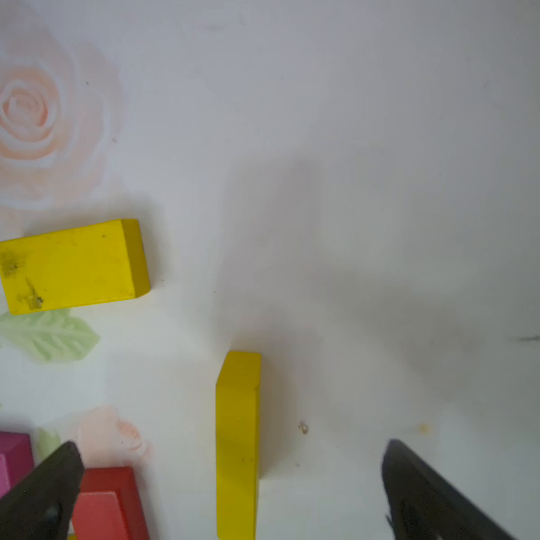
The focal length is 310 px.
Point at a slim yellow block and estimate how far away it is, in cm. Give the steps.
Location: (82, 266)
Endpoints: (2, 282), (144, 255)
Span in pixels = √((144 − 2)² + (282 − 255)²) = 145 px
Real span ≈ 6.4 cm
Depth = focal length × real span / span in pixels = 310 × 6.4 / 145 = 13.7 cm
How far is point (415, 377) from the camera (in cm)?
12.7
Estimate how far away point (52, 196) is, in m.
0.140
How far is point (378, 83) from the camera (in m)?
0.112
